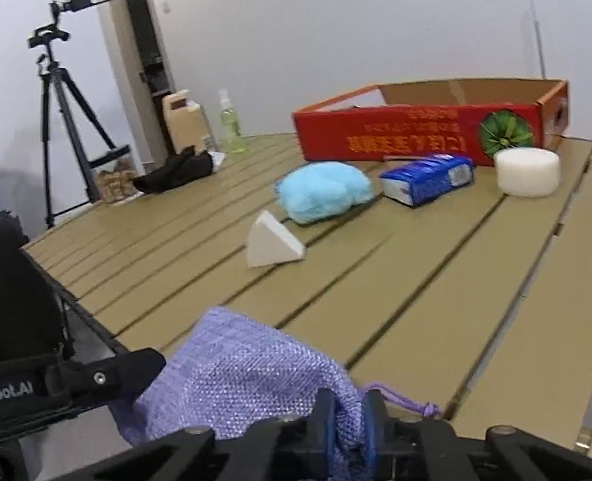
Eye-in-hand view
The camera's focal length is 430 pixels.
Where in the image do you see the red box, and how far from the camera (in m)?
422,135, 0.461 m
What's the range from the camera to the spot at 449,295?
Close to 0.239 m.
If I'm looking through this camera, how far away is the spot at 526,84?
0.538 m.
